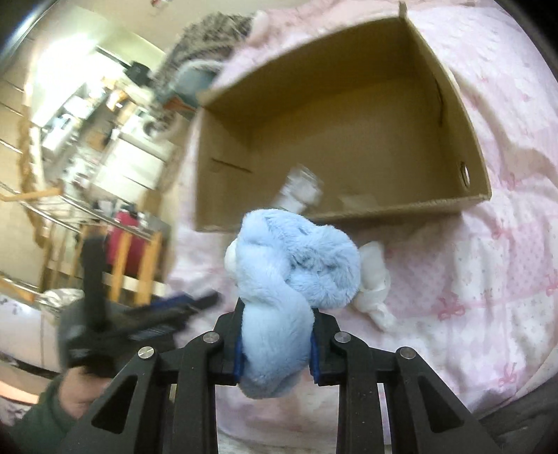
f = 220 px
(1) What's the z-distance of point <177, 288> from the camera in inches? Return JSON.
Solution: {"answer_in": 14.3}
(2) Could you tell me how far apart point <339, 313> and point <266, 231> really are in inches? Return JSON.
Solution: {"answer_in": 5.5}
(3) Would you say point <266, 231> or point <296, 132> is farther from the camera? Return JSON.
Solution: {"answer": "point <296, 132>"}
